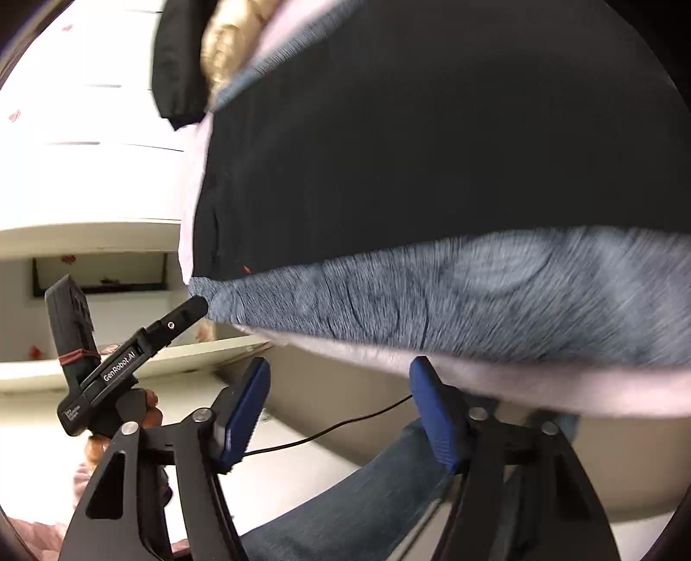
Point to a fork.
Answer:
I can't answer that: there isn't a fork in the photo.
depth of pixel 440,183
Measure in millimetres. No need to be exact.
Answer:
Around 126 mm.
